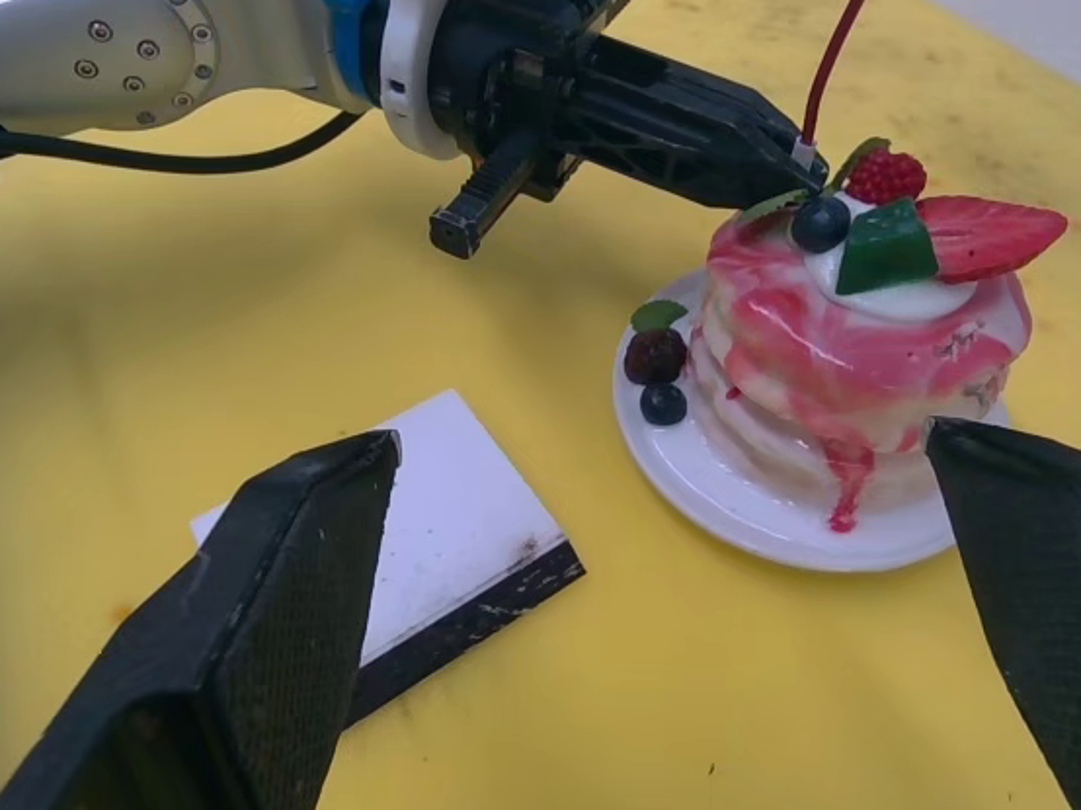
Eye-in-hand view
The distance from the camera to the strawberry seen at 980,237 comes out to 182mm.
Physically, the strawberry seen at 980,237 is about 31mm in length.
